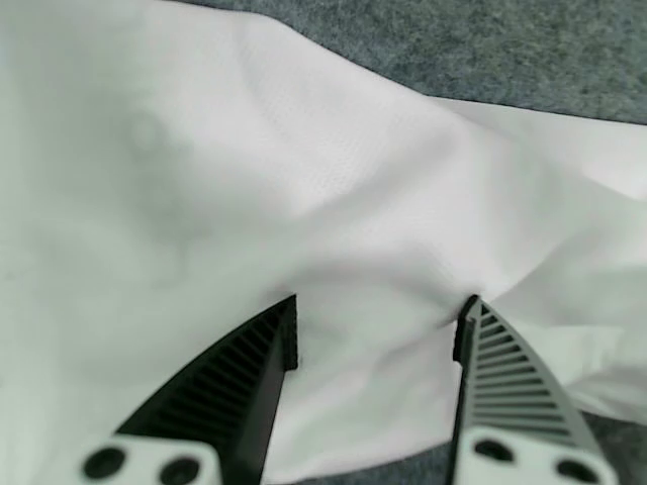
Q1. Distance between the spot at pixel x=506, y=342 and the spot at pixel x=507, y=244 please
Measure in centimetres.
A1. 4.5

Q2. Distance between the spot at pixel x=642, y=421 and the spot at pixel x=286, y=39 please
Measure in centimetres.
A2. 16.8

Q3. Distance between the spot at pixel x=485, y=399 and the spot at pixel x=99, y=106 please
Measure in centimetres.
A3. 13.3

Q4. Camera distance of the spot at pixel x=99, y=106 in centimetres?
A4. 14.2

